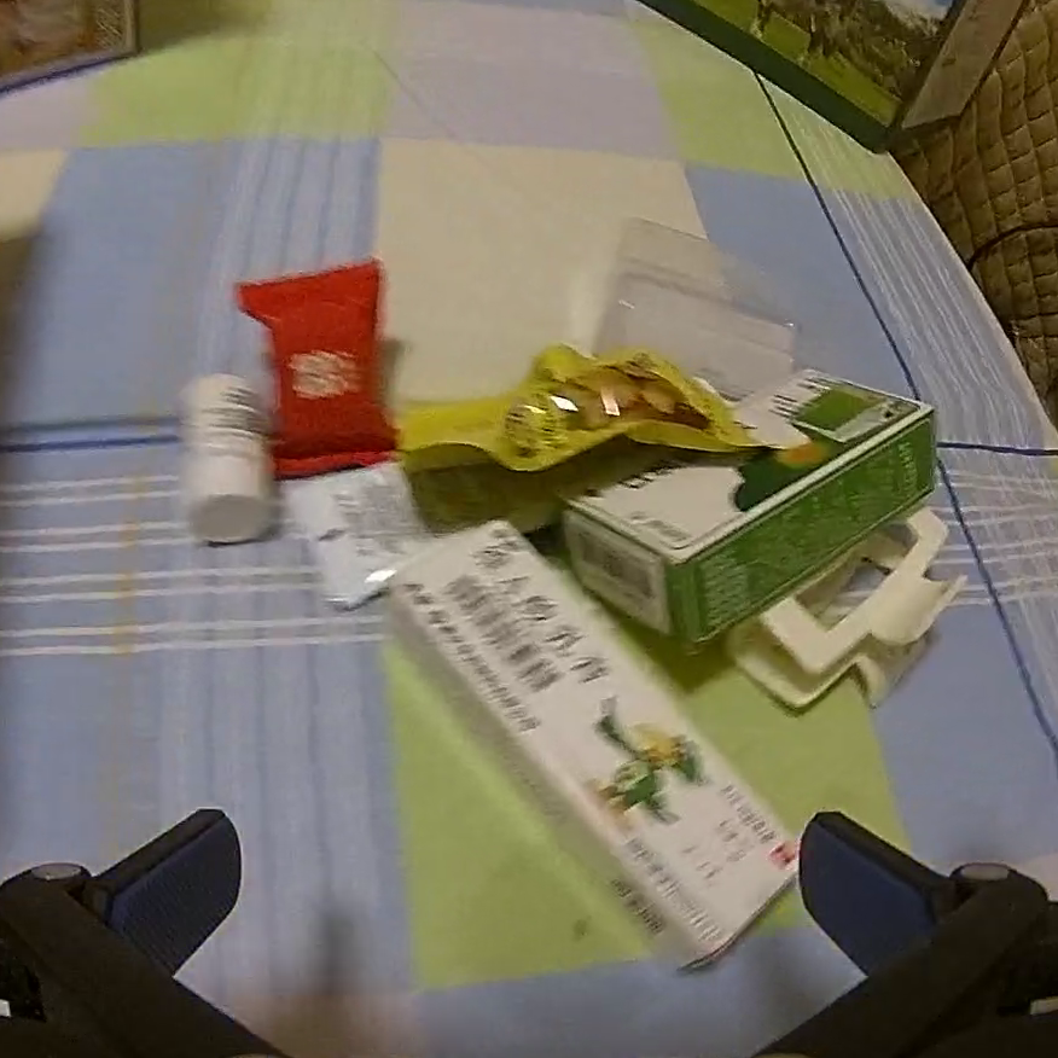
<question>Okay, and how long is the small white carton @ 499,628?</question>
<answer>approximately 0.128 meters</answer>
